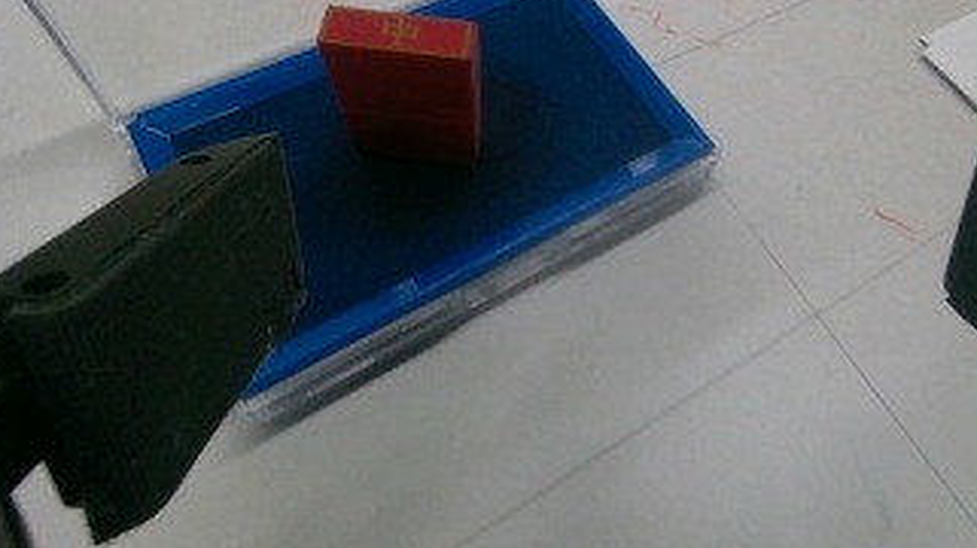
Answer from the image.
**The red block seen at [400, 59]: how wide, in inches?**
1.3 in

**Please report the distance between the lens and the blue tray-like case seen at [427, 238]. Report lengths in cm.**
16.4 cm

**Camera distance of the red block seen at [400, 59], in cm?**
14.2 cm

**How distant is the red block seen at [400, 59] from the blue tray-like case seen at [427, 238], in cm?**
4.5 cm

